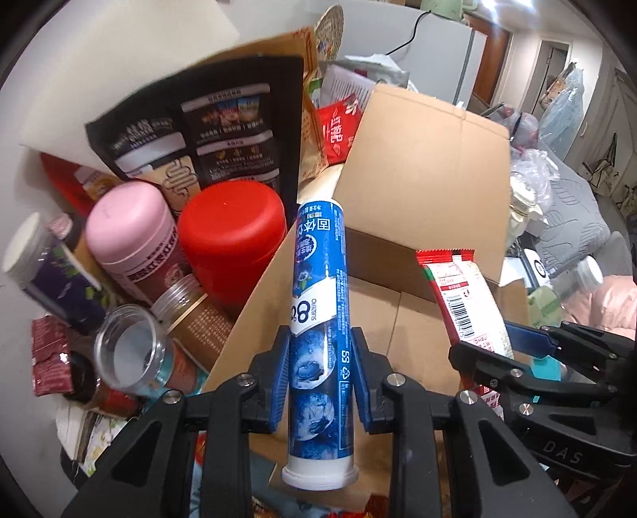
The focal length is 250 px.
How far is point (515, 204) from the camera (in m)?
0.293
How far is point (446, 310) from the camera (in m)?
0.135
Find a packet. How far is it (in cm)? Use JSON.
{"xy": [462, 295], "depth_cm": 14.1}
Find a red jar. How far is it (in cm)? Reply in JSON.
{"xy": [235, 247], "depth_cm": 17.9}
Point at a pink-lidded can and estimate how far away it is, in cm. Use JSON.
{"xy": [127, 235], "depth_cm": 18.1}
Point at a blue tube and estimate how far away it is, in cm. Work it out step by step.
Pixel: (321, 319)
Edges: (290, 345), (350, 345)
Size in the image = 350 - 290 = 60 px
True size ~ 2.6 cm
Depth = focal length * true size / size in the image = 250 * 2.6 / 60 = 10.8 cm
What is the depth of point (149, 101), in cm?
14.7
